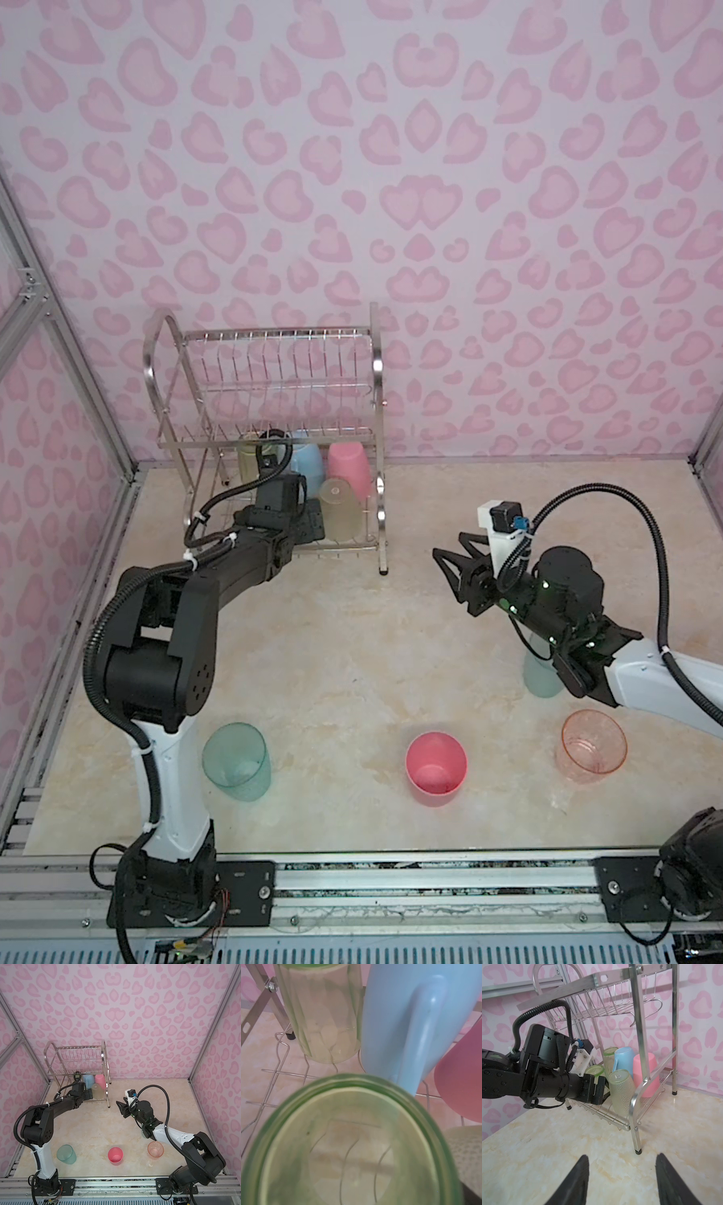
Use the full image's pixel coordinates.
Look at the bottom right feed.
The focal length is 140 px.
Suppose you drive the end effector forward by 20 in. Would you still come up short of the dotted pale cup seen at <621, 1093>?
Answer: No.
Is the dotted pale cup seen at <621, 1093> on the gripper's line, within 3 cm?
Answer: No.
